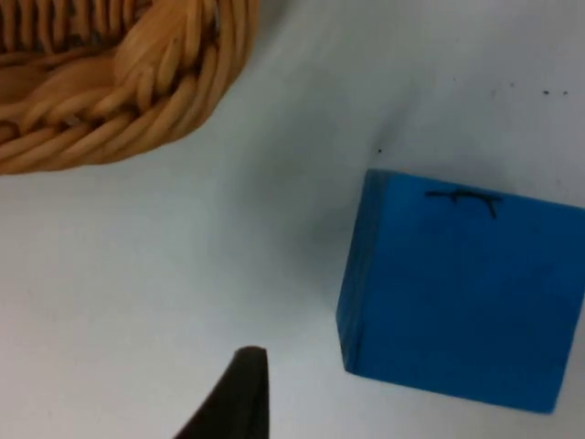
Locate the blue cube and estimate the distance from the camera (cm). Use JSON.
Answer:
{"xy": [457, 293], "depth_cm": 12.9}

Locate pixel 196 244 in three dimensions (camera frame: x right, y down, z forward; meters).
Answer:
(-0.030, 0.003, 0.178)

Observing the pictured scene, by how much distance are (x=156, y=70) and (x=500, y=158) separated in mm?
112

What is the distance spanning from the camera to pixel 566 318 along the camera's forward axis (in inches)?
5.07

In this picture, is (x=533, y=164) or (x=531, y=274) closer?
(x=531, y=274)

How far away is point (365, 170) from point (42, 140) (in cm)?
9.6

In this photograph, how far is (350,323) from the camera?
5.52 inches

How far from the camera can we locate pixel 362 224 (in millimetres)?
159

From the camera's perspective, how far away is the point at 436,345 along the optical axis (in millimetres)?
130

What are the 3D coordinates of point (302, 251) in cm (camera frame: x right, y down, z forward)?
(0.3, 0.5, 17.8)

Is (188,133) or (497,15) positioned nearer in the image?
(188,133)

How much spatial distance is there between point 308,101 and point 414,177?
0.059 meters

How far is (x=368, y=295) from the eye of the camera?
130mm

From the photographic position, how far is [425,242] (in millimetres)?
128

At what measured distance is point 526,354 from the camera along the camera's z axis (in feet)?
0.426

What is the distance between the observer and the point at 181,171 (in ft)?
0.578

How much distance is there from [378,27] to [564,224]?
0.083m

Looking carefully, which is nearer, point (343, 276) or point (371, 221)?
point (371, 221)
